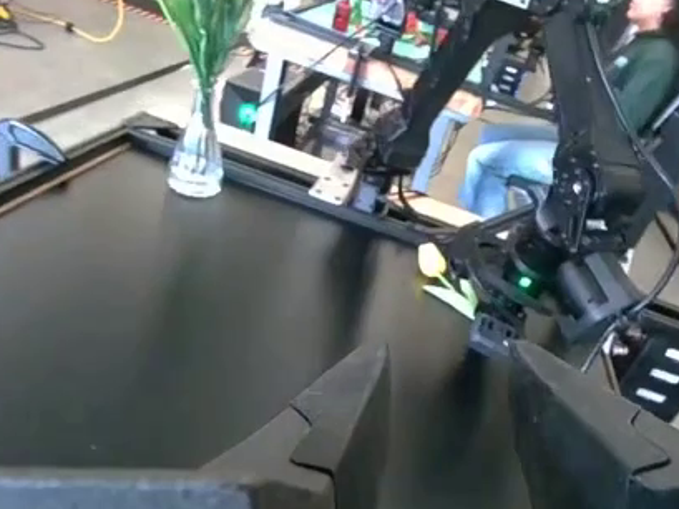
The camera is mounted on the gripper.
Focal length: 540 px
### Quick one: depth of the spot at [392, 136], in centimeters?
Around 72.6 centimeters.

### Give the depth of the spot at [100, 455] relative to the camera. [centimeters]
The spot at [100, 455] sits about 41.4 centimeters away.

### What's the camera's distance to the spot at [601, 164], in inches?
The camera is 17.2 inches from the spot at [601, 164].

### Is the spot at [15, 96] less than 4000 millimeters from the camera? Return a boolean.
true

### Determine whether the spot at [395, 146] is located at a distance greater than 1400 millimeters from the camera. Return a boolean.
false

